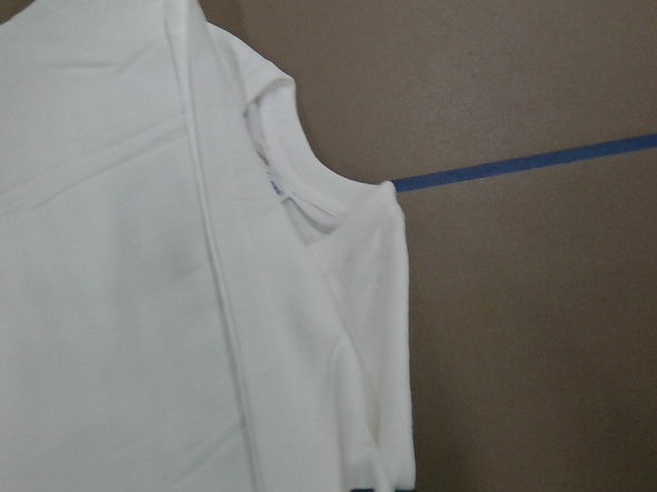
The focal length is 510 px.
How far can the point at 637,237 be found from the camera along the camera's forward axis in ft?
1.010

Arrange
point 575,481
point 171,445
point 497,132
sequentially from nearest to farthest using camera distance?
point 575,481
point 171,445
point 497,132

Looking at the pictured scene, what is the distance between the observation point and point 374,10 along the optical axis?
403 millimetres

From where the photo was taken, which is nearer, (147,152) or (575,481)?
(575,481)

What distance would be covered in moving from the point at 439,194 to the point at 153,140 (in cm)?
19.9

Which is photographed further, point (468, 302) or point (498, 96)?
point (498, 96)

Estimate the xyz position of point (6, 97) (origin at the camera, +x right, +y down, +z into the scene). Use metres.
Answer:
(-0.237, -0.110, 0.381)

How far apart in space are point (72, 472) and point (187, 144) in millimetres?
211

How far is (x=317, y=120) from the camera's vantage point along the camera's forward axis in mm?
370

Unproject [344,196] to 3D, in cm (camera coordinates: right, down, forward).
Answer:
(1.0, -3.2, 32.9)

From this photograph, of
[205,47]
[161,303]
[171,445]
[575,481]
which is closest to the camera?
[575,481]

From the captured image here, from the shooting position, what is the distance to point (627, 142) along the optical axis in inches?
13.08

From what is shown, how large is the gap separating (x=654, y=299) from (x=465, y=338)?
0.365ft

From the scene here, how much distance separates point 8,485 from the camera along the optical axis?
0.292m

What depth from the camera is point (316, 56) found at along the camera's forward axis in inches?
15.49

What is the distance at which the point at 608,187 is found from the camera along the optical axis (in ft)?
1.057

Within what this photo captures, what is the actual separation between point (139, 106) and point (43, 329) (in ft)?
0.541

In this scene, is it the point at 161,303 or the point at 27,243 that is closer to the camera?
the point at 161,303

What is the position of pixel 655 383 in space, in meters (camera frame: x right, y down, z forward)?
(0.179, 0.076, 0.277)

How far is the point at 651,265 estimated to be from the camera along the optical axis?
11.83 inches

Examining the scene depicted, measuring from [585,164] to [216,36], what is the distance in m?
0.281

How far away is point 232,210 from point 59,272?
0.121 meters

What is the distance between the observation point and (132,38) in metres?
0.389
